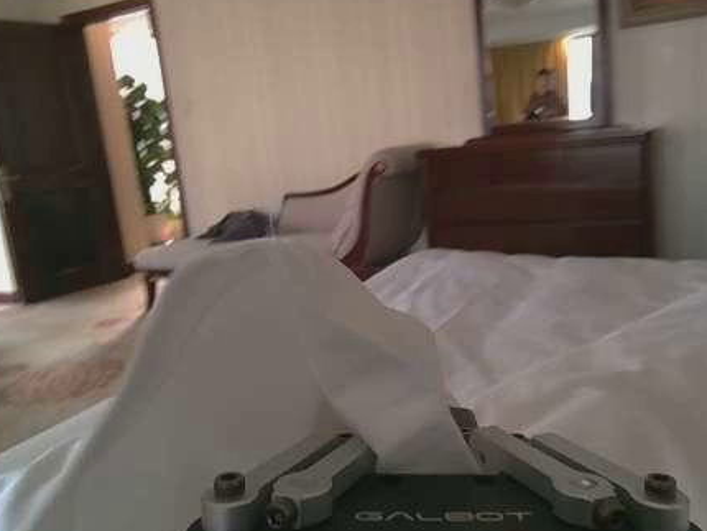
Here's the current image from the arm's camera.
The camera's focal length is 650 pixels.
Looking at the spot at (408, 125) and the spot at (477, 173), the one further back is the spot at (408, 125).
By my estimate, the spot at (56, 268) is 4.86 meters from the camera.
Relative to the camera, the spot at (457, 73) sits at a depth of 3.56 meters.
